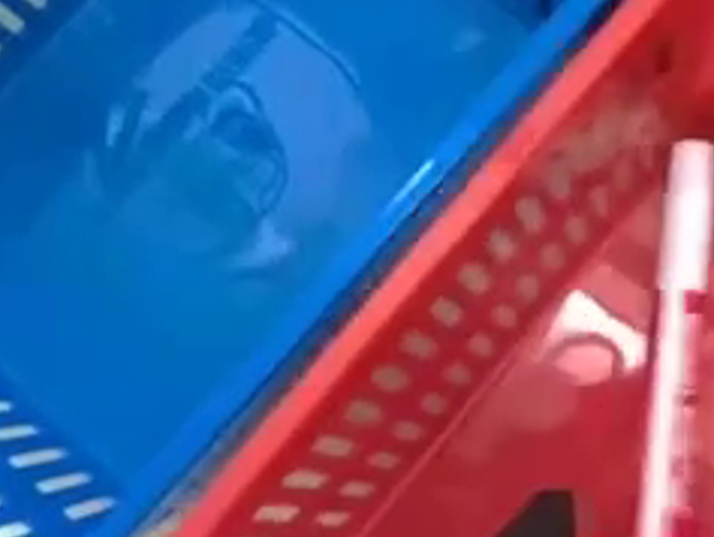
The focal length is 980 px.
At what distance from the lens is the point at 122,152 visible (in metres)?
0.22

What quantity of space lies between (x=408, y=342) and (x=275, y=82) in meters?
0.08

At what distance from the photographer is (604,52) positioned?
145 mm

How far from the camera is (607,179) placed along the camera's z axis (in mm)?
179

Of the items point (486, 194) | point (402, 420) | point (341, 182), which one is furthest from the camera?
point (341, 182)

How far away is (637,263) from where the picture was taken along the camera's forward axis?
0.625 feet

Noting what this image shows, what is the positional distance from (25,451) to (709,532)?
0.427ft

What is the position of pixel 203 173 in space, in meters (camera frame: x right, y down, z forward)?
(-0.030, -0.019, 0.214)

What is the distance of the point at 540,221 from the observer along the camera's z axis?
167mm

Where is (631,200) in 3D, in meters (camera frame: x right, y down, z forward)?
(0.054, -0.014, 0.191)

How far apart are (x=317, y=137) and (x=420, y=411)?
6.5cm

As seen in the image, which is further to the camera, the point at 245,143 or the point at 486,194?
the point at 245,143

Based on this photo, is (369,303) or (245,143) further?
(245,143)

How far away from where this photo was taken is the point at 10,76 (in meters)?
0.23

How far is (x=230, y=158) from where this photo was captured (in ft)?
0.70

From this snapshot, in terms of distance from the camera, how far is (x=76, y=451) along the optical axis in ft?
0.67

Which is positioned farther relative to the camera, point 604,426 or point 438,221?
point 604,426

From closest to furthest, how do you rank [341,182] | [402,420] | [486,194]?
[486,194]
[402,420]
[341,182]

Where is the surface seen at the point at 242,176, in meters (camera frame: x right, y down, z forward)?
(-0.022, -0.018, 0.212)

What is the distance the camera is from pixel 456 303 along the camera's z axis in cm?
16.1

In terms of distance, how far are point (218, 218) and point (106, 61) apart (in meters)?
0.04

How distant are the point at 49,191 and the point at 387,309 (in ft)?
0.34

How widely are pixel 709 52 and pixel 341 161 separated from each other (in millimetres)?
78
